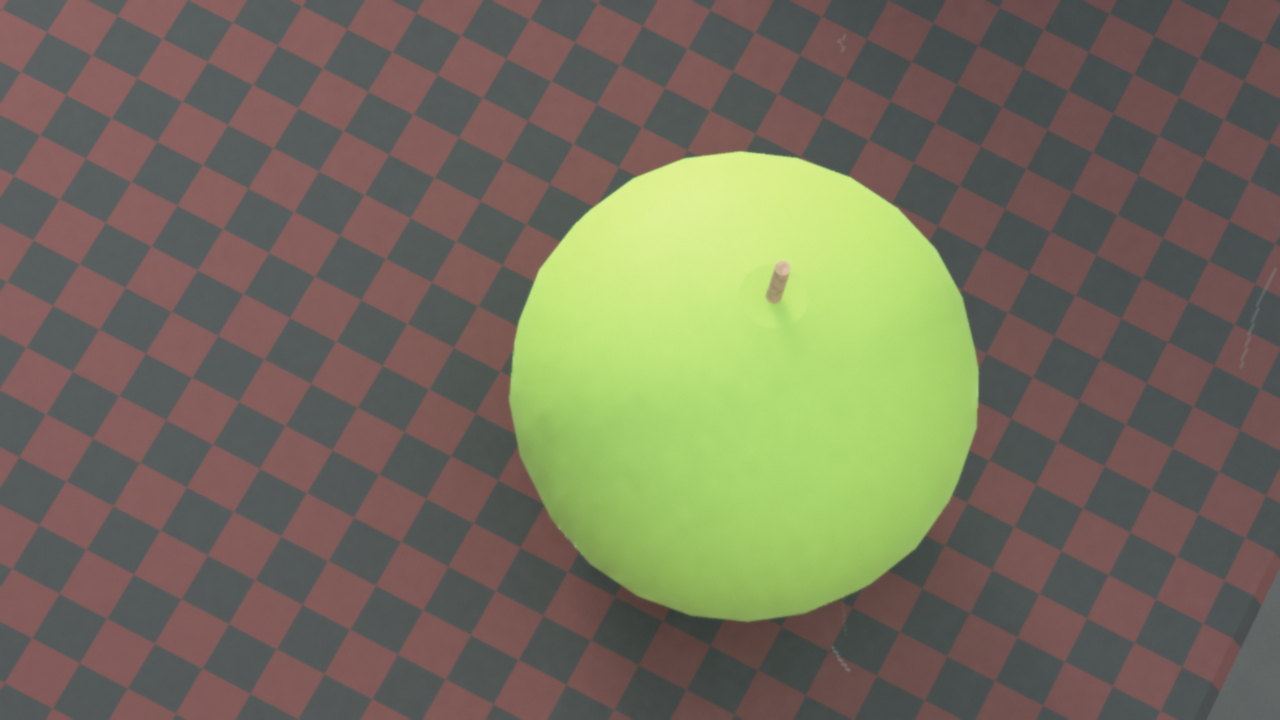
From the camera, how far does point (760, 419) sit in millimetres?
694

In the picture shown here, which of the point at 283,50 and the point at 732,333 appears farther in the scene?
the point at 283,50

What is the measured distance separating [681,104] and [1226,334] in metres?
0.099

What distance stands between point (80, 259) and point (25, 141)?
0.076 ft

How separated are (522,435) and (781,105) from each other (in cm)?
9.7

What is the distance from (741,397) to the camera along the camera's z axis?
694mm

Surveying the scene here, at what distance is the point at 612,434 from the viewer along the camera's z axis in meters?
0.700

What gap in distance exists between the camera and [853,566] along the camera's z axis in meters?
0.712

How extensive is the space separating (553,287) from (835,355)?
4.7 centimetres

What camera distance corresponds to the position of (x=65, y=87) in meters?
0.775

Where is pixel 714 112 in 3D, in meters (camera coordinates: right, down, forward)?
(0.013, -0.042, 0.786)

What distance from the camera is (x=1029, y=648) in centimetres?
75.3

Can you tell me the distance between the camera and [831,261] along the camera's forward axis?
0.703 meters

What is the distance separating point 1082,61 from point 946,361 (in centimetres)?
10.6

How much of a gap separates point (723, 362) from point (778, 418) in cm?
1.2

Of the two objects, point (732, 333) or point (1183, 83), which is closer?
point (732, 333)

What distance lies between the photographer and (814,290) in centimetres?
70.0

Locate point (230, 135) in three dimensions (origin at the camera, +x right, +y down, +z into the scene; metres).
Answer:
(-0.068, -0.037, 0.774)

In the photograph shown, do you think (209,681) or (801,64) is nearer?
(209,681)

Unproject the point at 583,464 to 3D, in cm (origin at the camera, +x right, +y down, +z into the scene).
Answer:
(-0.9, 1.6, 70.5)

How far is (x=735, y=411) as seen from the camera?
0.694 m
